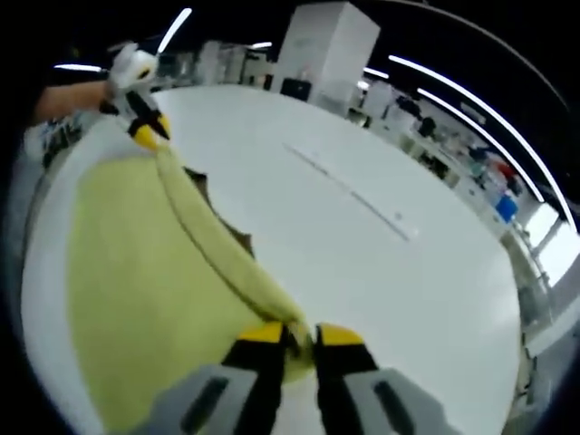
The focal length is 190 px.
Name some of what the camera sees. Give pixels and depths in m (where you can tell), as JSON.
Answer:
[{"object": "template", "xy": [237, 237]}, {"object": "table", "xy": [381, 272], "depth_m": 0.194}, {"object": "garment", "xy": [154, 272], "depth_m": 0.120}]

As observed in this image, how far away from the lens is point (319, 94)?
83.58 inches

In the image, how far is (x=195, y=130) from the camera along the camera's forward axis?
0.35m

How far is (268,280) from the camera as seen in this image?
0.440 ft

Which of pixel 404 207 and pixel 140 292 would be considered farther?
pixel 404 207

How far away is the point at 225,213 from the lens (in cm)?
19.7

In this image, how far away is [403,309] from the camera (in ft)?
0.55

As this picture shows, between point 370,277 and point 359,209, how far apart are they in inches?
4.56

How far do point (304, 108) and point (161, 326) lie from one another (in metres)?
0.98

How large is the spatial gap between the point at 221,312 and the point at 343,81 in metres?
3.21

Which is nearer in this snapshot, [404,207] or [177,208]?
[177,208]

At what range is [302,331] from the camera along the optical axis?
0.354 feet

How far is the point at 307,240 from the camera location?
0.20m

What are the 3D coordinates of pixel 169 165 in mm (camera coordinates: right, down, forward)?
(-177, -99, 211)

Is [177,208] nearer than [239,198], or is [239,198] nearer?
[177,208]

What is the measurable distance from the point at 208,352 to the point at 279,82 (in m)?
3.33

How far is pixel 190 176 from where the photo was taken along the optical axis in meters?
0.22

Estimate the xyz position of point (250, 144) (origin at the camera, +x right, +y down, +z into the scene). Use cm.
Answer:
(-8.9, -17.8, 33.4)
